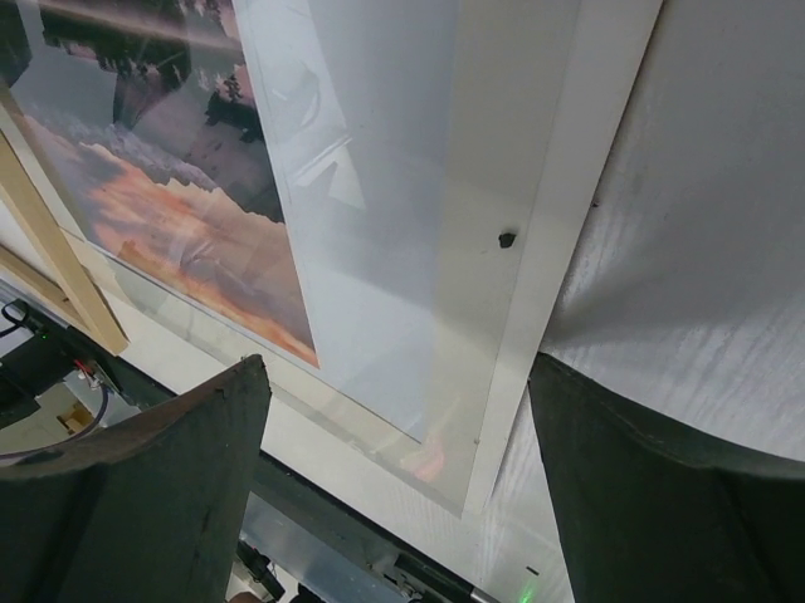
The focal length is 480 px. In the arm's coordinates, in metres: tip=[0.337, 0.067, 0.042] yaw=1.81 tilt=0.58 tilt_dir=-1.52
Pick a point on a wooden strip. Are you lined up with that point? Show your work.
Wooden strip: at (20, 195)
Going straight down, the gripper lands at: (449, 318)
Gap right in the picture ≈ -0.317 m
Gap up in the picture ≈ -0.040 m (measured parallel to the ground, though from here the point appears above the landing spot)
Picture right, in the arm's axes = (cos(yaw), sin(yaw)) = (cos(1.81), sin(1.81)) = (-0.237, 0.972)
Picture up, in the arm's axes = (-sin(yaw), cos(yaw)) = (-0.972, -0.237)
Move = gap right × picture right + gap up × picture up = -0.317 × (-0.237, 0.972) + (-0.040) × (-0.972, -0.237) = (0.114, -0.299) m
Goal = tip + move = (0.337, 0.067) + (0.114, -0.299) = (0.451, -0.232) m
Distance to move = √(0.114² + (-0.299)²) = 0.320 m
Lined up (within 0.02 m)? 0.320 ≥ 0.02, so no
